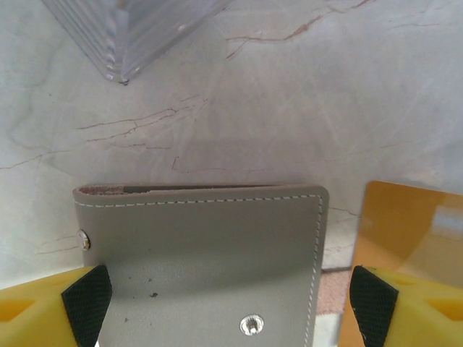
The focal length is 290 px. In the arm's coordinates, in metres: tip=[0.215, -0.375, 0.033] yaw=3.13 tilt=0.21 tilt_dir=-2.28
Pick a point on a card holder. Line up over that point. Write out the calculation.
Card holder: pixel (202, 260)
Spot straight below the gripper: (228, 274)
Error right in the picture ≈ -0.008 m
Error up in the picture ≈ 0.007 m
Picture right, in the arm's axes = (cos(yaw), sin(yaw)) = (cos(3.13), sin(3.13)) = (-1.000, 0.012)
Picture up, in the arm's axes = (-sin(yaw), cos(yaw)) = (-0.012, -1.000)
Move = error right × picture right + error up × picture up = -0.008 × (-1.000, 0.012) + 0.007 × (-0.012, -1.000) = (0.008, -0.007) m
Goal = tip + move = (0.215, -0.375) + (0.008, -0.007) = (0.223, -0.382) m
Length of the move = √(0.008² + (-0.007)²) = 0.011 m
Lined up before the move (within 0.02 m)? 0.011 < 0.02, so yes
